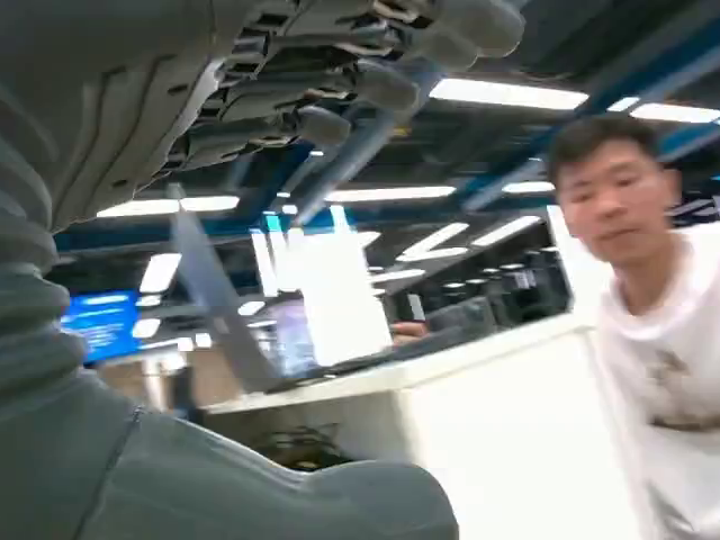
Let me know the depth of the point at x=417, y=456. approximately 33 centimetres
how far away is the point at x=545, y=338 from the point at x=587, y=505 approximately 14 centimetres
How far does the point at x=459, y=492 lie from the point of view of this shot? approximately 34 centimetres
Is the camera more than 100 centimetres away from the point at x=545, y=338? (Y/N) N
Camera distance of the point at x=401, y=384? approximately 33 centimetres
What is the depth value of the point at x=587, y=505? approximately 38 centimetres
